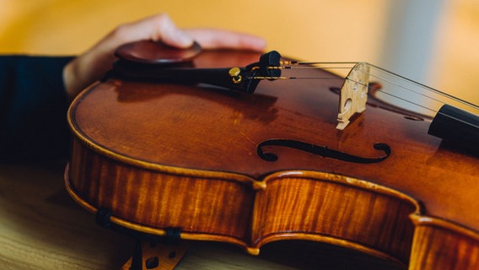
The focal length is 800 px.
### The violin bridge or the violin string @ (393, 74): which one is farther away from the camera?
violin string

### Distance of the violin bridge @ (353, 94) relative to the violin string @ (393, 74)? Measure in m. Digits only.
0.117

